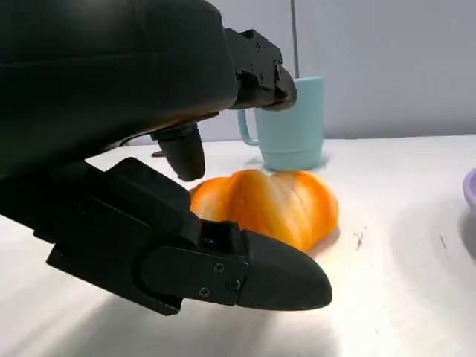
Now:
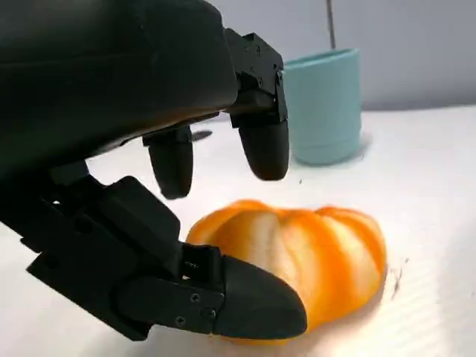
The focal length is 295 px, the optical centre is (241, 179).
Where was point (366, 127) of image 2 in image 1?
[326, 148]
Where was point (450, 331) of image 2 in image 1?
[401, 266]
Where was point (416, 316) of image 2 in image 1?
[376, 259]
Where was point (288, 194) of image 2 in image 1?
hidden
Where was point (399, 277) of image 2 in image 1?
[360, 237]
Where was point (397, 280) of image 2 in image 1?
[359, 238]
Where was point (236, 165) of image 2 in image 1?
[209, 172]
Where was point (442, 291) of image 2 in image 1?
[394, 244]
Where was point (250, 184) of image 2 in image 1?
hidden
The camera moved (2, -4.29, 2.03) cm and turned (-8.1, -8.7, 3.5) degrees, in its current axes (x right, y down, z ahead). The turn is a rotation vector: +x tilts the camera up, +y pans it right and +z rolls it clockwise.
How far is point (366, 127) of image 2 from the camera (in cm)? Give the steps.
In image 1: (326, 148)
Lens distortion: small
Without the rotation = (326, 148) rotated by (8.1, 8.7, -3.5) degrees = (377, 95)
Parallax in y = 95 - 127 = -32 px
Pixels from centre = 95 - 179 = -84 px
Depth = (focal length * move down - pixels from centre * move ahead) / parallax = (295 * (-4.29) - (-84) * 2.03) / (-32) = (-1265.55 - (-170.52)) / (-32) = -1095.03 / (-32) = 34.2 cm
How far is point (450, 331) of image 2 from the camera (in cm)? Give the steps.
In image 1: (401, 266)
Lens distortion: small
Without the rotation = (401, 266) rotated by (8.1, 8.7, -3.5) degrees = (463, 217)
Parallax in y = 217 - 331 = -114 px
Pixels from centre = 217 - 179 = 38 px
Depth = (focal length * move down - pixels from centre * move ahead) / parallax = (295 * (-4.29) - 38 * 2.03) / (-114) = (-1265.55 - 77.14) / (-114) = -1342.69 / (-114) = 11.8 cm
